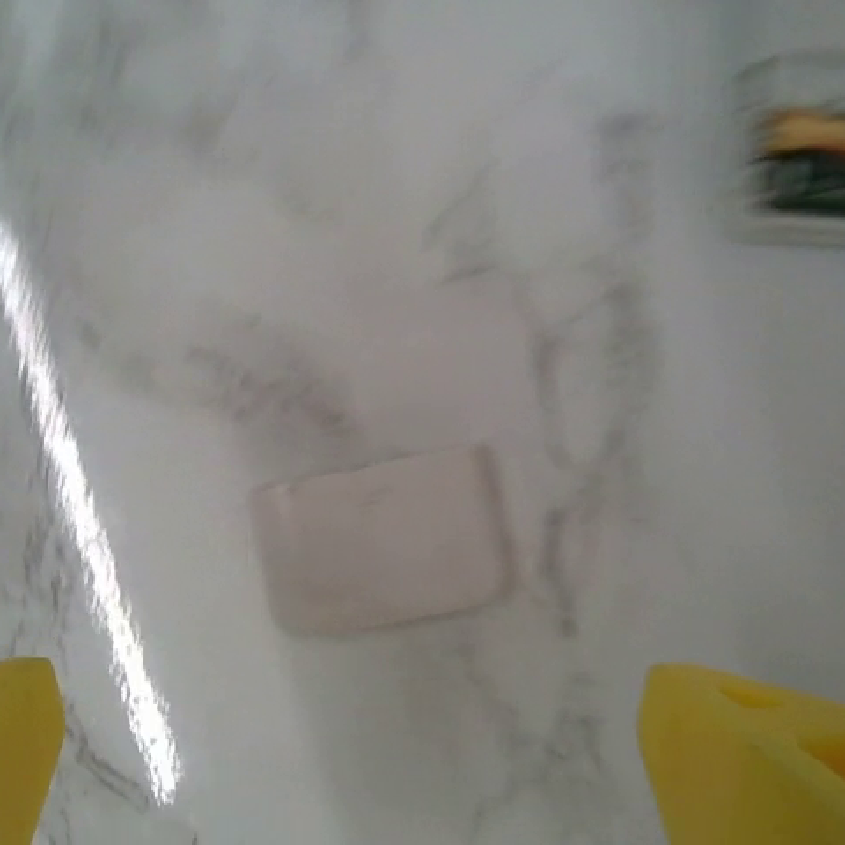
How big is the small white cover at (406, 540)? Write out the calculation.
True size ~ 6.0 cm
Endpoints: (263, 571), (509, 519)
Size in the image = sqrt((509 - 263)**2 + (571 - 519)**2) = 251 px
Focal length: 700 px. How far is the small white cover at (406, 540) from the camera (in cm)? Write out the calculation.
Depth = focal length * true size / size in the image = 700 * 6.0 / 251 = 16.7 cm
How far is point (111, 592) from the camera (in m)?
0.167
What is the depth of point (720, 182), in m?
0.164
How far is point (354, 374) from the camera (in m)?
0.167
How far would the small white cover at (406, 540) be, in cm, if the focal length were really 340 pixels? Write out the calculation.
Depth = focal length * true size / size in the image = 340 * 6.0 / 251 = 8.1 cm
